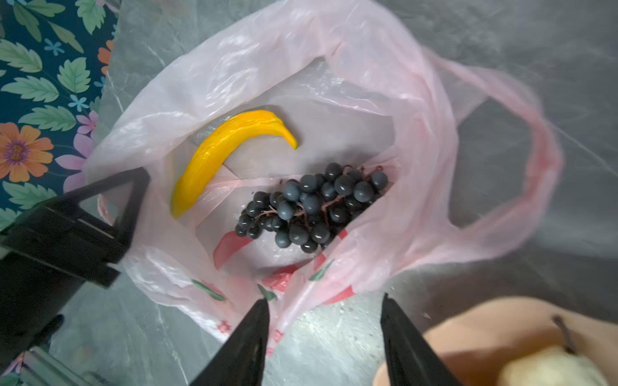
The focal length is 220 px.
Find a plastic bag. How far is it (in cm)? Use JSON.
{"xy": [372, 102], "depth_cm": 24.7}
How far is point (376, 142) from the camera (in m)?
0.240
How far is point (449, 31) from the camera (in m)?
0.228
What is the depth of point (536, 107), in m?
0.195
